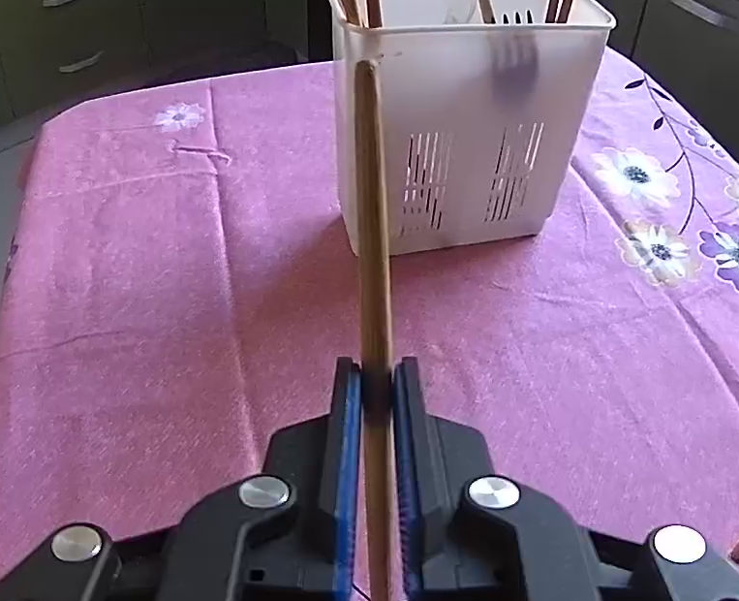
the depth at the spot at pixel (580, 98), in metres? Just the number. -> 0.299
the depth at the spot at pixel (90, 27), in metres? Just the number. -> 1.490
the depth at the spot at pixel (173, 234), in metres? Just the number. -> 0.383
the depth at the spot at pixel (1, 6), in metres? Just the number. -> 1.262
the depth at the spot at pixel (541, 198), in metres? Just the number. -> 0.360
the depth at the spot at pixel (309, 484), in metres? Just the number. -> 0.090
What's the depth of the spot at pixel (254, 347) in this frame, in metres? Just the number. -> 0.329
